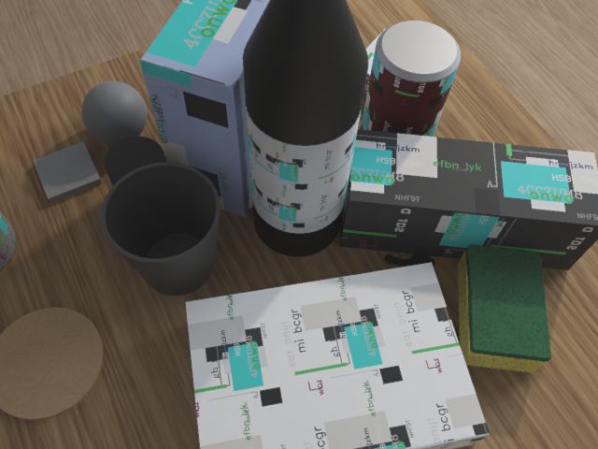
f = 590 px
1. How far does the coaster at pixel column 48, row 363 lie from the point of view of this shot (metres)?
0.441
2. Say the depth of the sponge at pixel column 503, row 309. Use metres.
0.441
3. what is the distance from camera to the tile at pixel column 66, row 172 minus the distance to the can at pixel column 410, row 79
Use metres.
0.082
